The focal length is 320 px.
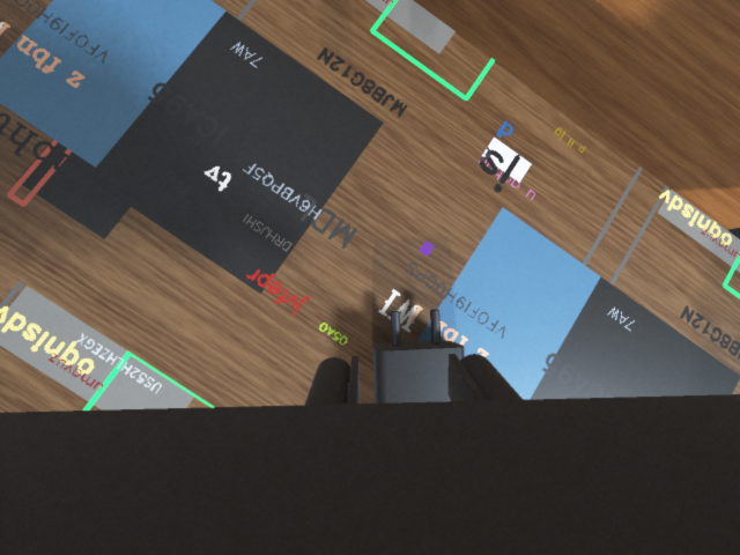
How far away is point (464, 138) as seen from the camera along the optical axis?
0.171m

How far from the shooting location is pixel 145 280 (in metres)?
0.151

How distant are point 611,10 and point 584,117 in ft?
0.371

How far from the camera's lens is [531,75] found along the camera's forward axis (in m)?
0.363

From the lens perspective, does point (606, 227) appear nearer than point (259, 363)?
No

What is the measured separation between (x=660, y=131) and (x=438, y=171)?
0.324 meters

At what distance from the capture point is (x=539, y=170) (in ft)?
0.572

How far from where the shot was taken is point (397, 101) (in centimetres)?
16.9

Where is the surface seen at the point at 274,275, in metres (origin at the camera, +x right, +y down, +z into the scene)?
(-0.046, -0.001, 0.157)

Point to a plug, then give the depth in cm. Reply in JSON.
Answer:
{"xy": [413, 365], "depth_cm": 13.9}

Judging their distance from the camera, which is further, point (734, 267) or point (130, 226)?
point (734, 267)

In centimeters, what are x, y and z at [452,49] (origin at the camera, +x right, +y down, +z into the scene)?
(4.5, -12.3, 17.4)

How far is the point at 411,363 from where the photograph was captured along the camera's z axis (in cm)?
13.9

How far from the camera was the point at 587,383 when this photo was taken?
169 mm

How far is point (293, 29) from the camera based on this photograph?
0.166 meters

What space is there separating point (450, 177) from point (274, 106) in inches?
3.79

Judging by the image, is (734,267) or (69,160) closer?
(69,160)

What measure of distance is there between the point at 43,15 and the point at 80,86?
3.9cm
